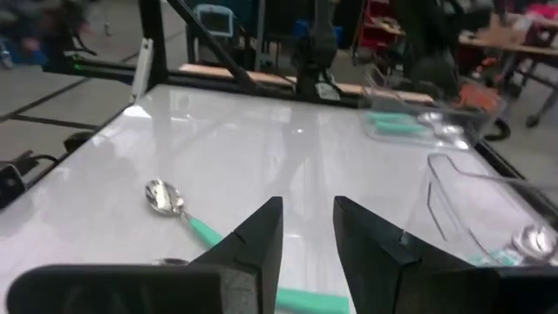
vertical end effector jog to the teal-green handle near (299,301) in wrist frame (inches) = 6.4 down
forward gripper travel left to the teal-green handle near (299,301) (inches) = 4.1
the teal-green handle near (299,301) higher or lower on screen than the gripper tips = lower
